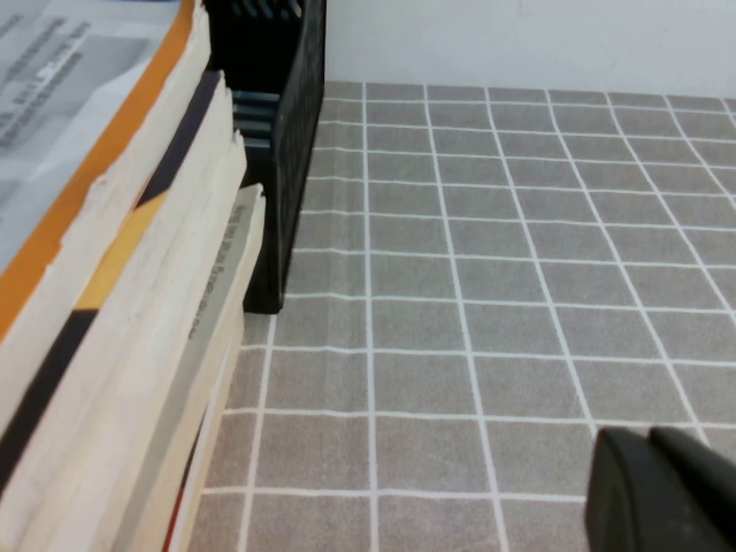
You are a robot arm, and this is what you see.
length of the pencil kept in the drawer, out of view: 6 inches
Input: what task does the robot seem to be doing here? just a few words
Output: maybe handling or shelving books
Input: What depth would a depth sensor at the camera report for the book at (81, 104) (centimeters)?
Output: ~19.2 centimetres.
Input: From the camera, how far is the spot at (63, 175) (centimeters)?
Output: ~16.8 centimetres.
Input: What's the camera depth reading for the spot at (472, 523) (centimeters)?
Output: ~27.1 centimetres.
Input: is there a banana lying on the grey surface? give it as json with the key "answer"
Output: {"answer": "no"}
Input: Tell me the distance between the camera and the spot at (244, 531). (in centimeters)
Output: ~26.1 centimetres.
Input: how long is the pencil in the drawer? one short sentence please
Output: the pencil in the drawer is 6 inches long.
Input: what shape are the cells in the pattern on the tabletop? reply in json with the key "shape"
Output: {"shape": "square"}
